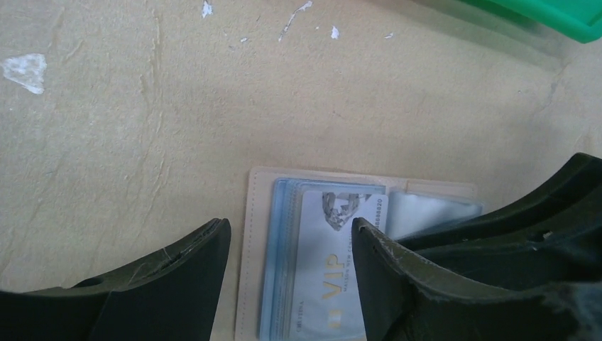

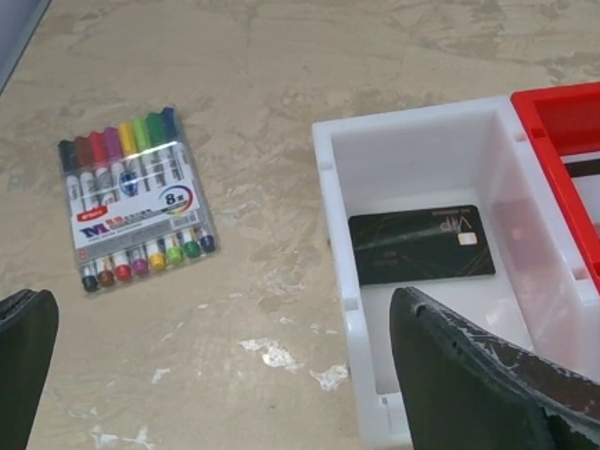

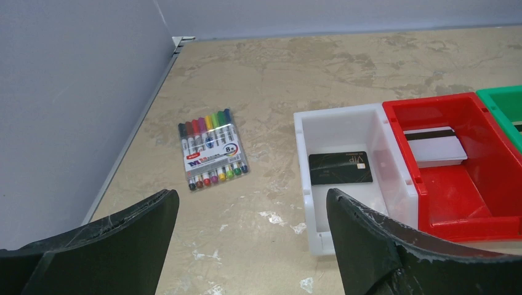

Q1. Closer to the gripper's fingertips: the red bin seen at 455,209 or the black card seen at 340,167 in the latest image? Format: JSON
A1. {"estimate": "black card"}

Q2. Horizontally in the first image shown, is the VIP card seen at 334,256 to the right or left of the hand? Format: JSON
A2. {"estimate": "right"}

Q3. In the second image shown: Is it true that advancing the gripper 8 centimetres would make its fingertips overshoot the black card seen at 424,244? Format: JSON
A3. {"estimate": false}

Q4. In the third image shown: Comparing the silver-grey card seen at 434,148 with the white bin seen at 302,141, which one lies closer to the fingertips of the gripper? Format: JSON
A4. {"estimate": "white bin"}

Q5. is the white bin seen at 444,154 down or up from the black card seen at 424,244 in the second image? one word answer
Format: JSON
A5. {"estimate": "up"}

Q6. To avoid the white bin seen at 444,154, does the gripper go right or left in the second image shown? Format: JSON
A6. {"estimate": "left"}

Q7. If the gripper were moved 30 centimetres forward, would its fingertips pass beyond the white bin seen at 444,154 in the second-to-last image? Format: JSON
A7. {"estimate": true}

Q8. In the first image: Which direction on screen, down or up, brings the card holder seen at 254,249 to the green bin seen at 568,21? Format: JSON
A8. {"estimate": "up"}

